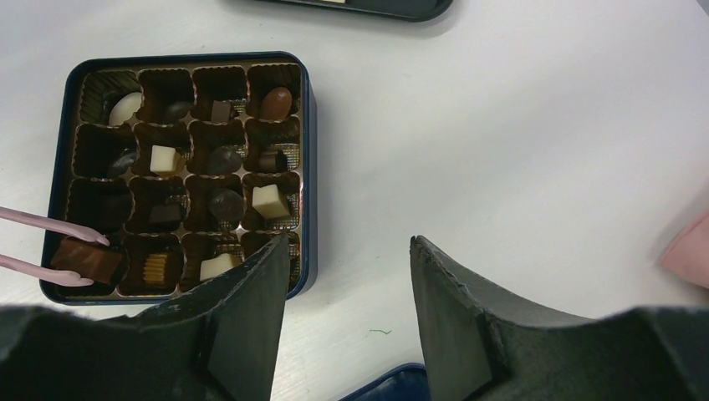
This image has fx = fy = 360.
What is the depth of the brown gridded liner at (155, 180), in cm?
26.4
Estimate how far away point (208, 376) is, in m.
0.07
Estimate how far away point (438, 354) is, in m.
0.10
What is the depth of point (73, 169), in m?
0.27
